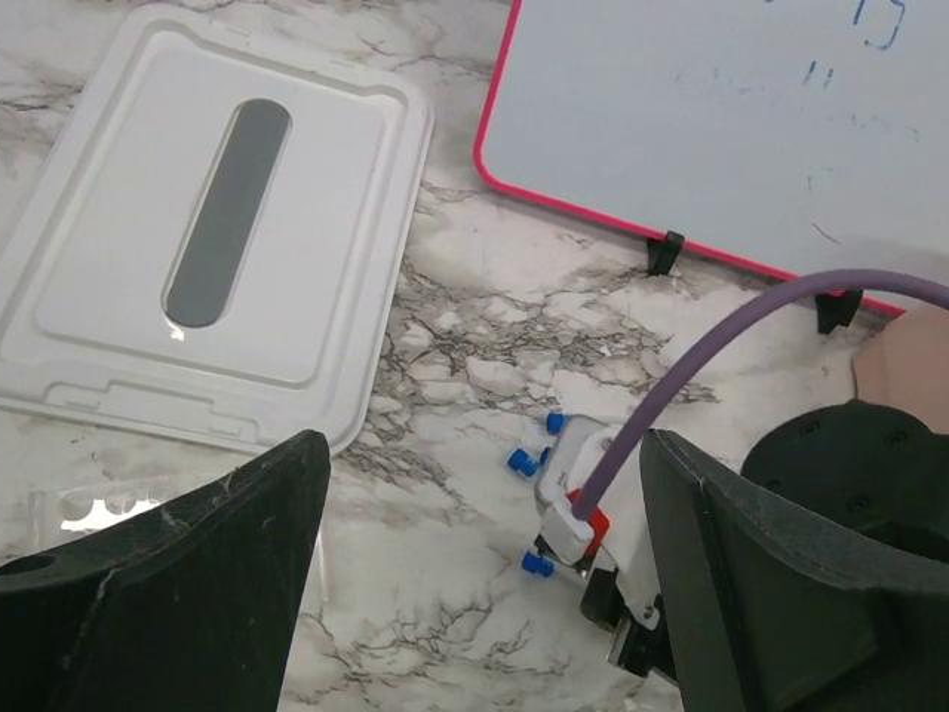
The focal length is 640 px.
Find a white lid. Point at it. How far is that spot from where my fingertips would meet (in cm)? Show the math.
Where the fingertips would meet: at (487, 445), depth ≈ 14.9 cm
White lid: at (178, 310), depth ≈ 36.6 cm
Forward = object depth − fingertip depth = 36.6 − 14.9 = 21.7 cm
Right of the fingertips ≈ -18.8 cm
Down from the fingertips ≈ -4.9 cm
Distance = √(forward² + right² + down²) = √(21.7² + (-18.8)² + (-4.9)²) = 29.1 cm
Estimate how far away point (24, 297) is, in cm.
34.7
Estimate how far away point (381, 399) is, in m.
0.40
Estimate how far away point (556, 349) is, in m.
0.44
